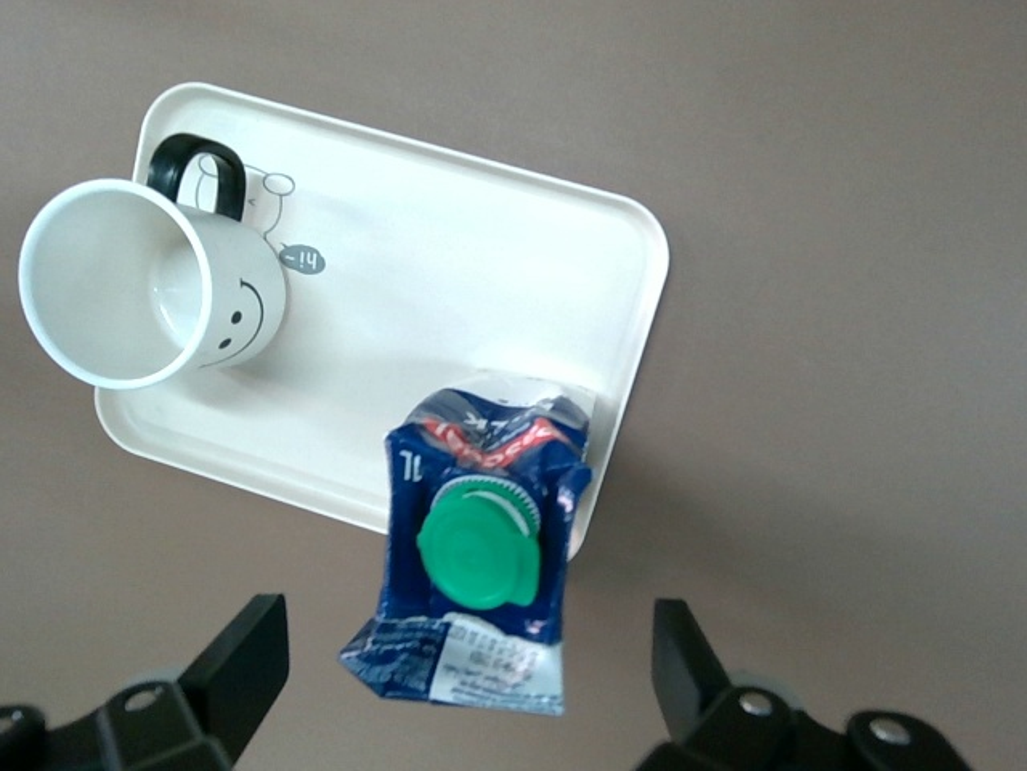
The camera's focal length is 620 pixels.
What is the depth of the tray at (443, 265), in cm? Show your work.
Real size ≈ 22.5 cm
Opposite edges: (319, 513), (420, 141)
Apparent size = √((420 − 319)² + (513 − 141)²) = 385 px
Distance from the camera = focal length × real size ÷ apparent size = 620 × 22.5 ÷ 385 = 36.2 cm
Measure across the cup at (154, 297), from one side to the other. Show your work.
Real size ≈ 8.7 cm
Opposite edges: (112, 180), (182, 371)
Apparent size = √((182 − 112)² + (371 − 180)²) = 203 px
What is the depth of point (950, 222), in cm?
32.6
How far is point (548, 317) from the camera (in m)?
0.35
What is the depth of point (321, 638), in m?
0.39
